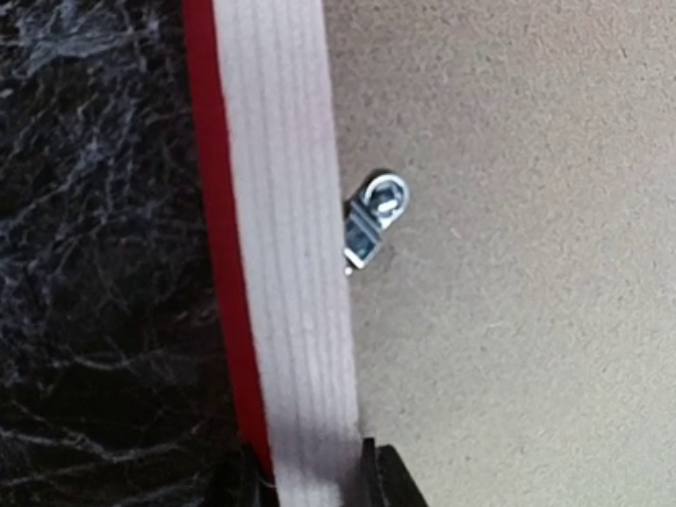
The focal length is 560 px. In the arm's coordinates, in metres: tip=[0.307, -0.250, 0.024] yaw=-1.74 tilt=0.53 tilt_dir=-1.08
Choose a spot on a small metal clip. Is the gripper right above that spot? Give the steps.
Small metal clip: at (375, 205)
Going straight down, the gripper lands at: (311, 471)
Offset right in the picture ~ 0.012 m
Offset up in the picture ~ 0.049 m
Picture right, in the arm's axes = (cos(yaw), sin(yaw)) = (cos(-1.74), sin(-1.74)) = (-0.168, -0.986)
Picture up, in the arm's axes = (-sin(yaw), cos(yaw)) = (0.986, -0.168)
Move = offset right * picture right + offset up * picture up = 0.012 * (-0.168, -0.986) + 0.049 * (0.986, -0.168) = (0.046, -0.020) m
Target = tip + move = (0.307, -0.250) + (0.046, -0.020) = (0.353, -0.270) m
Length of the move = sqrt(0.046**2 + (-0.020)**2) = 0.050 m
Lined up (within 0.02 m)? 0.050 >= 0.02, so no
